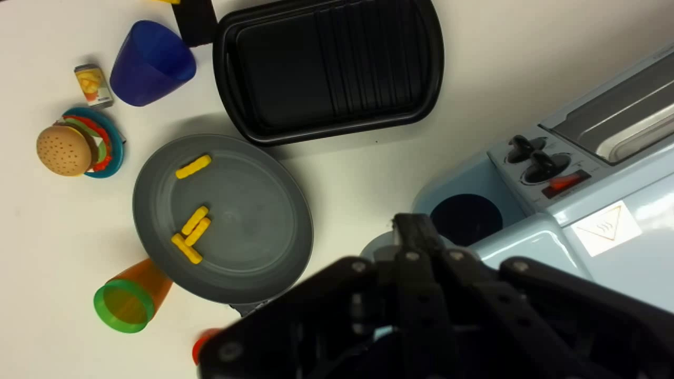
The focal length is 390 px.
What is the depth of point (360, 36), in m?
0.45
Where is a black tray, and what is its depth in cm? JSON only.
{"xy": [326, 69], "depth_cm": 47.0}
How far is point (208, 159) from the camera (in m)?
0.52
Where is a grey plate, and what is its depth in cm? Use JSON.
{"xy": [253, 210], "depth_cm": 55.3}
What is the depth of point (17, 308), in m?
0.70
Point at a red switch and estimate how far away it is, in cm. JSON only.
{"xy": [565, 182], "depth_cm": 29.7}
